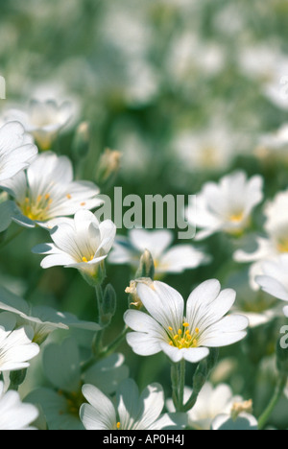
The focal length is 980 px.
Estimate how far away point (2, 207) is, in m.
0.156
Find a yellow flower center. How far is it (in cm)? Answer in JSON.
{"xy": [36, 207], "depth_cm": 16.8}
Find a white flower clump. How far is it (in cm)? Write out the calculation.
Location: (183, 322)
Endpoints: (126, 323), (246, 318)
Size in pixels = √((246 − 126)² + (323 − 318)²) = 120 px
True size ≈ 1.8 cm
Depth = focal length × true size ÷ size in pixels = 980 × 1.8 ÷ 120 = 14.7 cm
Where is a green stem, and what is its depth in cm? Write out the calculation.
Location: (101, 332)
Endpoints: (97, 355), (99, 284)
Size in pixels = √((99 − 97)² + (355 − 284)²) = 71 px
True size ≈ 1.2 cm
Depth = focal length × true size ÷ size in pixels = 980 × 1.2 ÷ 71 = 16.6 cm
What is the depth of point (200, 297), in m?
0.150
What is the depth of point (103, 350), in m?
0.160
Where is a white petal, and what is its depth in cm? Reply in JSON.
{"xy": [162, 303], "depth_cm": 14.8}
